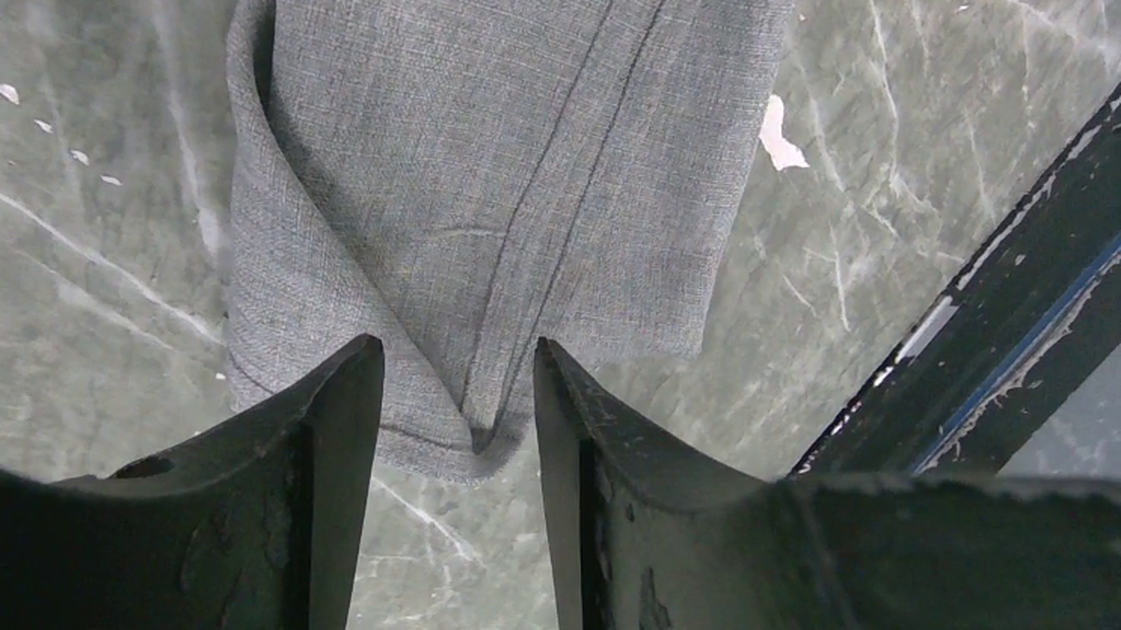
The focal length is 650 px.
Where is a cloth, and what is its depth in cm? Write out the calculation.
Location: (504, 61)
Opposite edges: (233, 194), (740, 194)
Span in pixels = 740 - 233 = 507 px
True span ≈ 14.7 cm
Depth = focal length × true span / span in pixels = 650 × 14.7 / 507 = 18.8 cm
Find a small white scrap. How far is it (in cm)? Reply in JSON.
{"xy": [783, 151], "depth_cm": 22.4}
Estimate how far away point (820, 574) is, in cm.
3.1
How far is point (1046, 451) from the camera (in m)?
0.34
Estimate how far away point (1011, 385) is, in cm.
30.5
